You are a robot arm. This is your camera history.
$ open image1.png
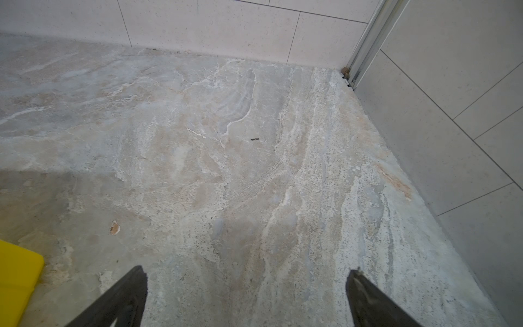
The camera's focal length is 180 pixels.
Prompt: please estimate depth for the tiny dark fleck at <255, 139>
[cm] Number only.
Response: 23.7

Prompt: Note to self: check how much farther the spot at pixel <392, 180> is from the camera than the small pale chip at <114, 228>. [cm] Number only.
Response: 7.8

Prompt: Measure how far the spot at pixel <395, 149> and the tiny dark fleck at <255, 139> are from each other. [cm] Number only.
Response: 27.1

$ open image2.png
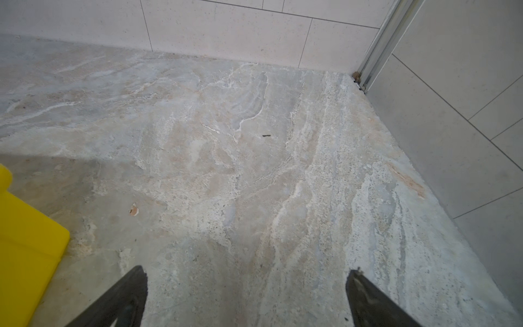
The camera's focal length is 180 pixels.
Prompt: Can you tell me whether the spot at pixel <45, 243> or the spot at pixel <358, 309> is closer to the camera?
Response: spot at pixel <358, 309>

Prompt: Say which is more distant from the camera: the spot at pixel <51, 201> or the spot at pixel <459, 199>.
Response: spot at pixel <459, 199>

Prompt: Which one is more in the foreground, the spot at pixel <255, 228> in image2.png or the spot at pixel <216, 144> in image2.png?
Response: spot at pixel <255, 228> in image2.png

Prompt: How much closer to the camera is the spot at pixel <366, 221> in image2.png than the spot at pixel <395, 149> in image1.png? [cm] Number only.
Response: 14.1

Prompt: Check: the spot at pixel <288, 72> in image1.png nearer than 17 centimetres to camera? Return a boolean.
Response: false

